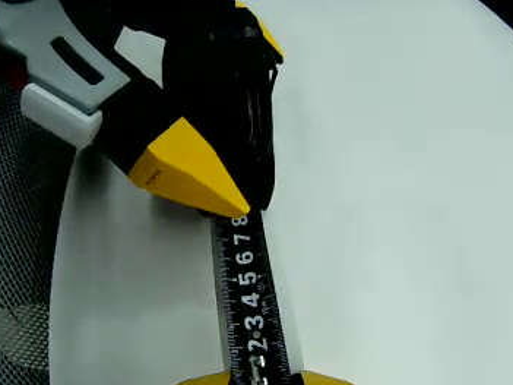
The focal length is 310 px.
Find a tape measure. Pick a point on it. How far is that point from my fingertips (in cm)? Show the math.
Where the fingertips would meet: pixel (275, 359), depth ≈ 12.5 cm
Tape measure: pixel (249, 308), depth ≈ 12.3 cm
Ahead = object depth − fingertip depth = 12.3 − 12.5 = -0.2 cm
Right of the fingertips ≈ -1.1 cm
Down from the fingertips ≈ -2.5 cm
Straight-line distance = √(ahead² + right² + down²) = √((-0.2)² + (-1.1)² + (-2.5)²) = 2.7 cm
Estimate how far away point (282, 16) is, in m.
0.251
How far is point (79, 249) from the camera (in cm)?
15.3
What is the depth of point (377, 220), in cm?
15.2
